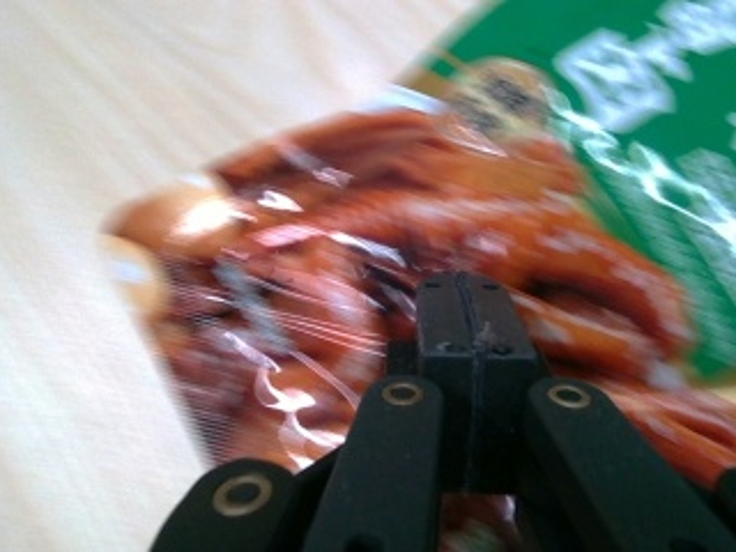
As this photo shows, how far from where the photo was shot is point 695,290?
0.092 metres

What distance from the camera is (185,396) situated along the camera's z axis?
0.117 metres

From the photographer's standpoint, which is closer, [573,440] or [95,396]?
[573,440]

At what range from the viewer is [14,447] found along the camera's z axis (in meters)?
0.117

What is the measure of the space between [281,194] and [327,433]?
0.174 feet

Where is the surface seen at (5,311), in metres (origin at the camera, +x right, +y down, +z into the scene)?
(-0.088, 0.009, 0.128)

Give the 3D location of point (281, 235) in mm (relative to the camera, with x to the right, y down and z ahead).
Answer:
(-18, -8, 107)

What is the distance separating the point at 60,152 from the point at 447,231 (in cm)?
11.0

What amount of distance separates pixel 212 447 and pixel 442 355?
0.059 metres

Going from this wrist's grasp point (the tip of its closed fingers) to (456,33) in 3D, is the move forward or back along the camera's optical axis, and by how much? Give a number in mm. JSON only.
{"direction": "forward", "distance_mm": 32}

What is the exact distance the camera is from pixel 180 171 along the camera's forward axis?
0.137 m

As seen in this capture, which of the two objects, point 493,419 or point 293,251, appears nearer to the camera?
point 493,419

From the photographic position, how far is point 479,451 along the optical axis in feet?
0.252

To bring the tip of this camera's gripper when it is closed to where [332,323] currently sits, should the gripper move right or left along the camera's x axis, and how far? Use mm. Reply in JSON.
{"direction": "left", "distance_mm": 24}

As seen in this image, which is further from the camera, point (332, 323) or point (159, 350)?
point (159, 350)

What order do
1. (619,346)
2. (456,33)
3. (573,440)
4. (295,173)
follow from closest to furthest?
(573,440)
(619,346)
(295,173)
(456,33)

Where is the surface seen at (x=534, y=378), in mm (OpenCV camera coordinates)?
(26, 16, 74)

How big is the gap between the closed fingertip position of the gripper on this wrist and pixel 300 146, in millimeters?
56

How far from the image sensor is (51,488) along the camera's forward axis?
11.3 centimetres

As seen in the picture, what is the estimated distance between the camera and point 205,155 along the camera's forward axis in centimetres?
13.8

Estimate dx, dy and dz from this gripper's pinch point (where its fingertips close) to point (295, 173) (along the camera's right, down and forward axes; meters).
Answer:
(-0.034, -0.032, 0.005)

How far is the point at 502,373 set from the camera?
0.074 m

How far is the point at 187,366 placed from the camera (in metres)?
0.117

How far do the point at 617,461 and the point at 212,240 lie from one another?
0.285 ft

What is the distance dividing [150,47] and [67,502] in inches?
4.85

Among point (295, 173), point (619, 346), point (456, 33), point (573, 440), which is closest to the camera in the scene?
point (573, 440)
